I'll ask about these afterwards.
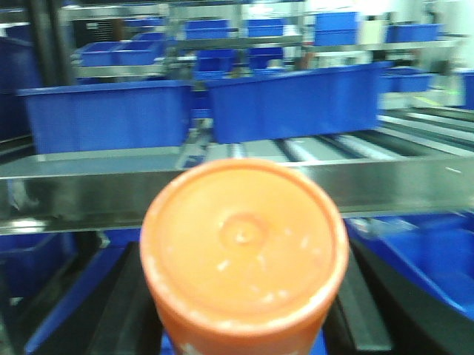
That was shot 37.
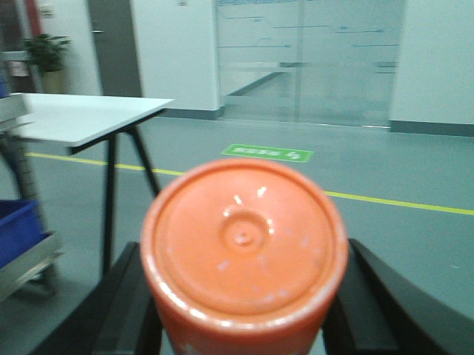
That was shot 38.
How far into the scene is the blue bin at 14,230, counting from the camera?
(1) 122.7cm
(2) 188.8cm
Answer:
1
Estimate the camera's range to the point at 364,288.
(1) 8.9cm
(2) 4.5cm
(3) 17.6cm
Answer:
1
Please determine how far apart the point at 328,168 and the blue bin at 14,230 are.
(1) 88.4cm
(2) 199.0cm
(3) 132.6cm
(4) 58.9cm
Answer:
2
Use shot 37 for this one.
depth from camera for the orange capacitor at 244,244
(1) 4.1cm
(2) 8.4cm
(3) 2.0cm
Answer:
2
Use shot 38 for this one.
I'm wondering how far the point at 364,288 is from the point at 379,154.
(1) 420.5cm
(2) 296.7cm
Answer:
2
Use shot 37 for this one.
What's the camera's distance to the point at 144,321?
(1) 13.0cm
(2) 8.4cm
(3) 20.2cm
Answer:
2
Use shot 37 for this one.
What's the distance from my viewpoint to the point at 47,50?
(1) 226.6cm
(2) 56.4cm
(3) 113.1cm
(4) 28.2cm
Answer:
3
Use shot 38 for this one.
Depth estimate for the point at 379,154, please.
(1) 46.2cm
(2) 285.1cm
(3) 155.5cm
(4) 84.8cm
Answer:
2
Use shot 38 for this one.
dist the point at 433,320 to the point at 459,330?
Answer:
0.5cm
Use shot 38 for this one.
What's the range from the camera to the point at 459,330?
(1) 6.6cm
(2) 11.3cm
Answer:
1
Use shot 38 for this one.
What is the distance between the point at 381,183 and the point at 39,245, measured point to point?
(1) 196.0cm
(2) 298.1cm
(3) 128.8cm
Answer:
1
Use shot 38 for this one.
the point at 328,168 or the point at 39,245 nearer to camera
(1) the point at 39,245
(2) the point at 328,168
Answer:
1
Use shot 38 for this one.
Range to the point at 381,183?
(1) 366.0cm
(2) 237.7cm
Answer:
2
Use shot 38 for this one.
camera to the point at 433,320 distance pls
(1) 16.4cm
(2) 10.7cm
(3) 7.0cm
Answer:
3
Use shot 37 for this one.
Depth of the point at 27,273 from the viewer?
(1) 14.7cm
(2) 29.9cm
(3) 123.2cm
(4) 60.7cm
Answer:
3
